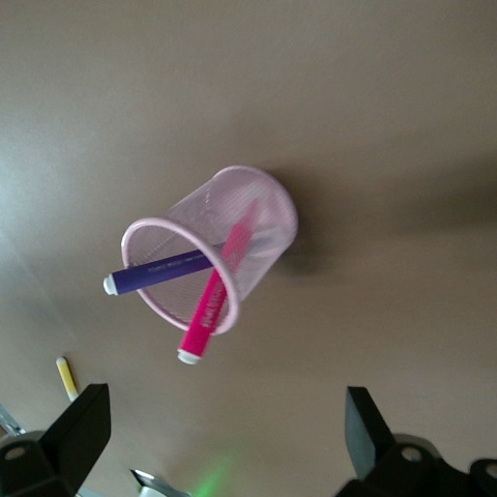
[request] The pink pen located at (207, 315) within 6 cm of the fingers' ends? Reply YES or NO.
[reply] NO
